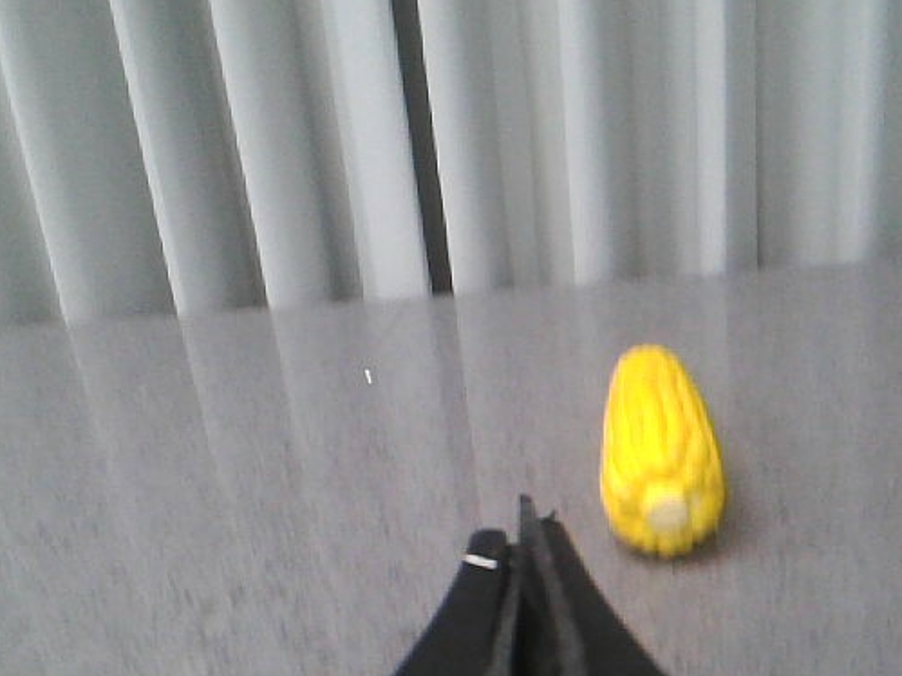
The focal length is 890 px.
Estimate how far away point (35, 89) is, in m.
0.77
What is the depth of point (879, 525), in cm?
36.9
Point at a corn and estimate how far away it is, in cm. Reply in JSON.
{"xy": [662, 476], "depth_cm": 34.7}
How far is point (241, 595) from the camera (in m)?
0.36
